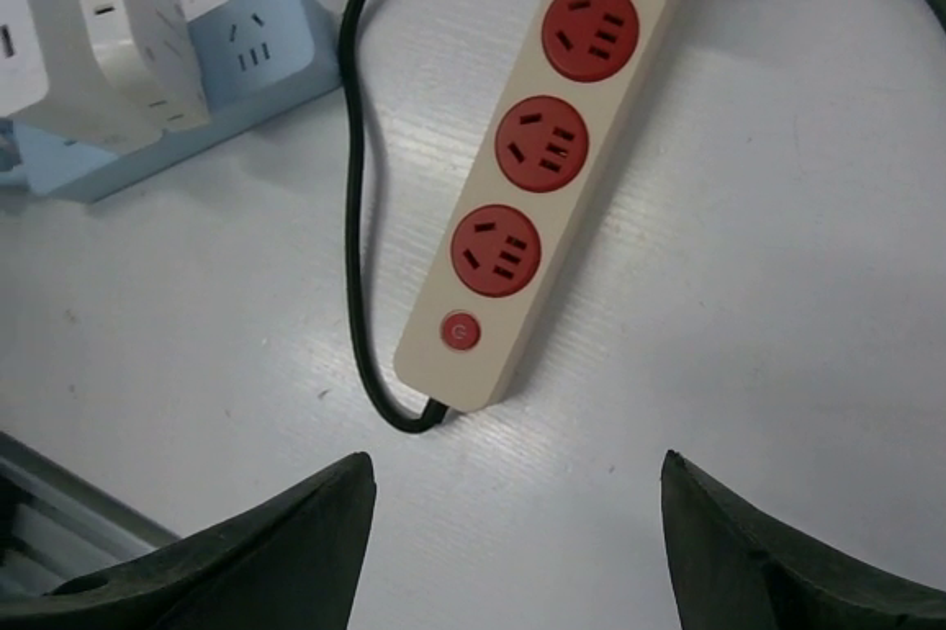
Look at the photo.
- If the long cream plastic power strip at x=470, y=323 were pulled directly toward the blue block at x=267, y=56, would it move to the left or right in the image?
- left
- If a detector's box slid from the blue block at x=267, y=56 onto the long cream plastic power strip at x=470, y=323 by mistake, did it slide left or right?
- right
